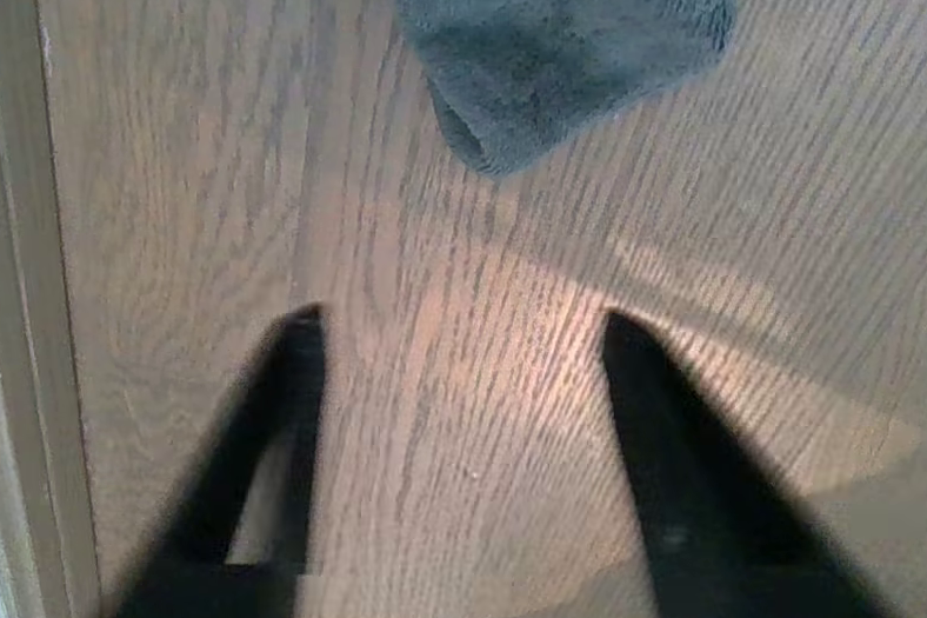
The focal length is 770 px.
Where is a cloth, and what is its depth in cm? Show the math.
Pixel: (552, 44)
Edges: (417, 57), (721, 57)
Span in pixels = 721 − 417 = 304 px
Actual span ≈ 10.8 cm
Depth = focal length × actual span ÷ span in pixels = 770 × 10.8 ÷ 304 = 27.4 cm
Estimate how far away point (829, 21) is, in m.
0.262
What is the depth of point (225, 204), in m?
0.362
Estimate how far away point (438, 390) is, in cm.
40.0
